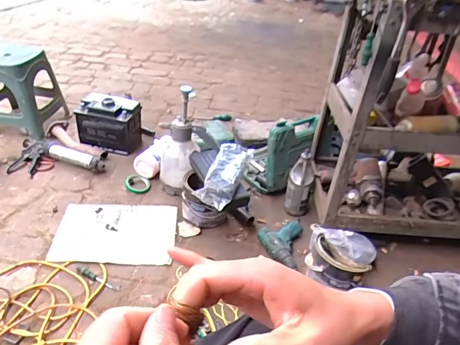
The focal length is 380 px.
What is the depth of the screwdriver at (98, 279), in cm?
107.1
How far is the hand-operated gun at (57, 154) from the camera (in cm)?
140.4
